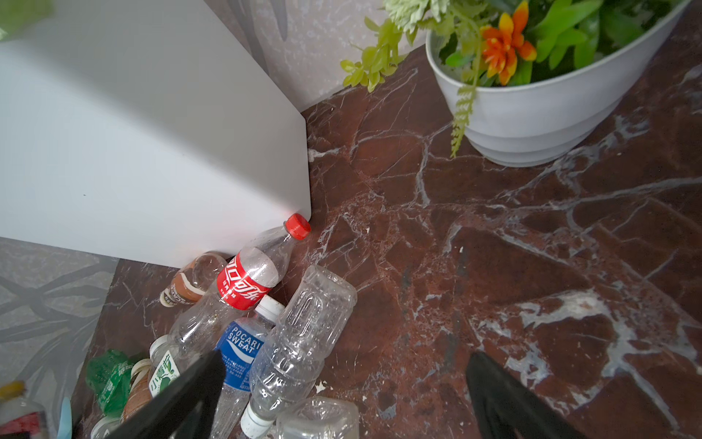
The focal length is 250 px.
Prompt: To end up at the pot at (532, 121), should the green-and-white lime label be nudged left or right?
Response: Right

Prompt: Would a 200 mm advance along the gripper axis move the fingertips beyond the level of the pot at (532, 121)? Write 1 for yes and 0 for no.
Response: 1

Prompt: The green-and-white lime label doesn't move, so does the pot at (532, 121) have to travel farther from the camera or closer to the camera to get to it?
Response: Farther

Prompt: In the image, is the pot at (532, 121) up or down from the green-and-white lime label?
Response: Up

